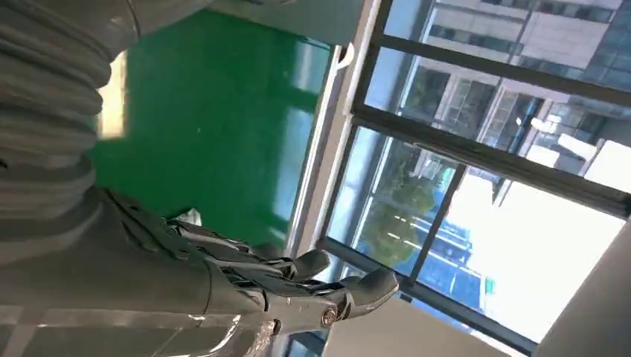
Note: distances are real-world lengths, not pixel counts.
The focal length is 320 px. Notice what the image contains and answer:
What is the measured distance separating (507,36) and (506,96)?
1.415 feet

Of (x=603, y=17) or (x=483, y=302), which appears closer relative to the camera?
(x=603, y=17)

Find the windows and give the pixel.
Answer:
(476,178)

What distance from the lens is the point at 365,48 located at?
2.76 meters

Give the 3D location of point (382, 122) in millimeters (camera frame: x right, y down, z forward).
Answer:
(595, -530, 2920)

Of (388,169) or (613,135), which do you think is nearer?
(613,135)

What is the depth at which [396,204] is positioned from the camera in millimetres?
3093

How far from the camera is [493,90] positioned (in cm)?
248.2

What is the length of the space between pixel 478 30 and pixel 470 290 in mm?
2214

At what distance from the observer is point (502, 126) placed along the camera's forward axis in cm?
250.7

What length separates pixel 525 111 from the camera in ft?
7.92

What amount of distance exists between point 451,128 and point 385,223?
1.09 meters

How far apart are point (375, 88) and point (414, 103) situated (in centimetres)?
37.6

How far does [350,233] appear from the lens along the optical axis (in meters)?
3.42

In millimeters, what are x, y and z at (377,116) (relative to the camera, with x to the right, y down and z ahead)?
(550, -587, 2933)

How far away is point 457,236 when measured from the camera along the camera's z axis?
2872 mm

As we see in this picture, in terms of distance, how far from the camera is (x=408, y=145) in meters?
2.89

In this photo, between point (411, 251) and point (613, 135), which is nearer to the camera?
point (613, 135)
